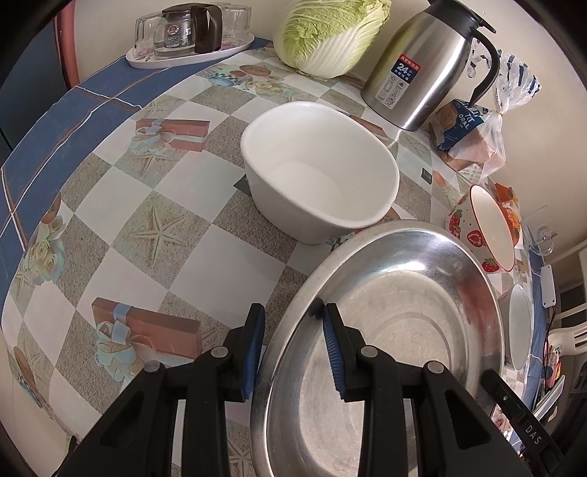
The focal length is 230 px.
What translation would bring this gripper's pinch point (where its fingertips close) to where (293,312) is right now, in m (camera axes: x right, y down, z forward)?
(0.001, -0.008, -0.033)

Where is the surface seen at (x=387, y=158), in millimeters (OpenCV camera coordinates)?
(76, -75, 159)

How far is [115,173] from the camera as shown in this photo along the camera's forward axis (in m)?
0.157

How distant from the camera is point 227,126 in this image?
207 mm

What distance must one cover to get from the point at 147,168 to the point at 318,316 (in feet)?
0.634

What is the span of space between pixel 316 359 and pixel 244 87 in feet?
1.048

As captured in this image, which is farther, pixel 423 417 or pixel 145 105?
pixel 145 105

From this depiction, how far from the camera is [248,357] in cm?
7.7

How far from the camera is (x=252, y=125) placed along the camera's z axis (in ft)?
0.428

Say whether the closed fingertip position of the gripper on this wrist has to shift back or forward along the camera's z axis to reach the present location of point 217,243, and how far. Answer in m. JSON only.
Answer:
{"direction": "forward", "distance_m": 0.032}

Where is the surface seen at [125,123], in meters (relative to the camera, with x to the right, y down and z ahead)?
(-0.197, -0.152, 0.178)

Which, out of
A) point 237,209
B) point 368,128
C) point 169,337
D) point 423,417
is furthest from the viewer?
point 368,128

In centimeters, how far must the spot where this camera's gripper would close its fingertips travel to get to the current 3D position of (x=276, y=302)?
3.0

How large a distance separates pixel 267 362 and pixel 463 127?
40.4cm

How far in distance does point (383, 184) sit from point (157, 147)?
21.1cm

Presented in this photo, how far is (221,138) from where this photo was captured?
19.9 cm

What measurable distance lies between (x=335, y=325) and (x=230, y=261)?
95 mm

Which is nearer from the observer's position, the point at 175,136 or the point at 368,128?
the point at 175,136

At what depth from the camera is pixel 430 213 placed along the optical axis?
0.790 ft

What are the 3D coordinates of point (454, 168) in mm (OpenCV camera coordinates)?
(286, -148, 303)

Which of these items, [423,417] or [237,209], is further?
[237,209]

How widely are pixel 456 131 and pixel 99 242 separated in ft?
1.570

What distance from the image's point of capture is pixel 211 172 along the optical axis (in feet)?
0.598

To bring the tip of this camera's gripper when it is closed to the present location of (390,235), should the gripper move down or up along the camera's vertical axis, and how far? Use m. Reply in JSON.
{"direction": "up", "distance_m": 0.045}

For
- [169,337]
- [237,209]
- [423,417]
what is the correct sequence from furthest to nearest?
[237,209]
[169,337]
[423,417]

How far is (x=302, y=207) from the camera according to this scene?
0.117 m

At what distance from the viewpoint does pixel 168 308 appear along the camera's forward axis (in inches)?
5.37
